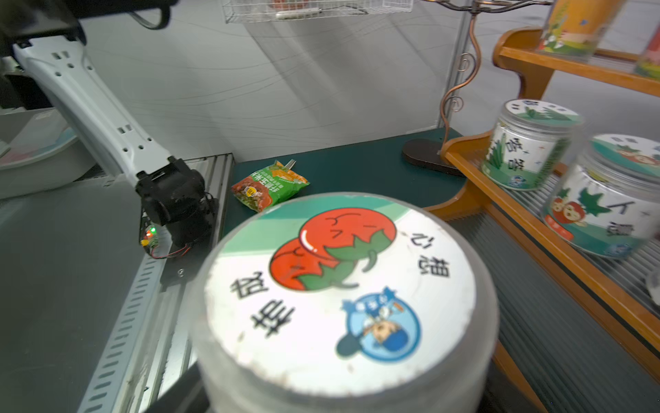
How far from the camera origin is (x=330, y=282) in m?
0.060

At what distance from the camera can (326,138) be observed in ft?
2.397

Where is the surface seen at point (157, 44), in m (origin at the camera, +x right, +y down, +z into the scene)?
(-0.400, -0.322, 0.511)

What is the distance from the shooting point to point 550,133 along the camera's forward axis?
25.7cm

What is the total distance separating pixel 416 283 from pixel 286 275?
34mm

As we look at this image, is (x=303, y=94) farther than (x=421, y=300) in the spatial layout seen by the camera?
Yes

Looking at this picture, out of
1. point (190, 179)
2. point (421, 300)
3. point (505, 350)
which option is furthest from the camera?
point (190, 179)

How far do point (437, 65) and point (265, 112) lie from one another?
0.519 metres

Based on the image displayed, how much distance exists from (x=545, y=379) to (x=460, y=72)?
0.726m

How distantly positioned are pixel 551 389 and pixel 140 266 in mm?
647

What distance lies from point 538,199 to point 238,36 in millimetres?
649

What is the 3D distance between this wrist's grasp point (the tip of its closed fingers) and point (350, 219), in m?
0.048

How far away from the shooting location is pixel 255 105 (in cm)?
63.1

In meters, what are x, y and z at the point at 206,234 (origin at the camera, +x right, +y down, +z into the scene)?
(-0.260, 0.062, 0.457)

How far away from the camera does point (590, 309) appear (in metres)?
0.350

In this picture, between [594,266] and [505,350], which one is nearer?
[594,266]

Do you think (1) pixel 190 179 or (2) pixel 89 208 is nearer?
(1) pixel 190 179

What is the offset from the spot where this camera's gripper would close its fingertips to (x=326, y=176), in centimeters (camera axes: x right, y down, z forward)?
(-3.2, -11.3, 54.2)

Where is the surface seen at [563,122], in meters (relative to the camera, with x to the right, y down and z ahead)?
(0.256, -0.083, 0.262)

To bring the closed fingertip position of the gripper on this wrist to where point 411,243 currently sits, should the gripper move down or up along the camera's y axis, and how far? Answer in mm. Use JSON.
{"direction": "up", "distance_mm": 38}

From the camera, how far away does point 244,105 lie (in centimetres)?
62.5

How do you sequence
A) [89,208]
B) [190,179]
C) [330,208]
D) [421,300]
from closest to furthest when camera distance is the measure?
[421,300], [330,208], [190,179], [89,208]

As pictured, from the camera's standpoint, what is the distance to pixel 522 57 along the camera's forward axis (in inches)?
10.92

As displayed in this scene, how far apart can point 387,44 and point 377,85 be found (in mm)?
96

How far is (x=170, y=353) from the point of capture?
31.8 cm

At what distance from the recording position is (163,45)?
1.684 ft

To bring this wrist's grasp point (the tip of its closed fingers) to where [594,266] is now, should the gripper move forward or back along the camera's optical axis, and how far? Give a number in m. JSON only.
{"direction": "forward", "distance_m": 0.126}
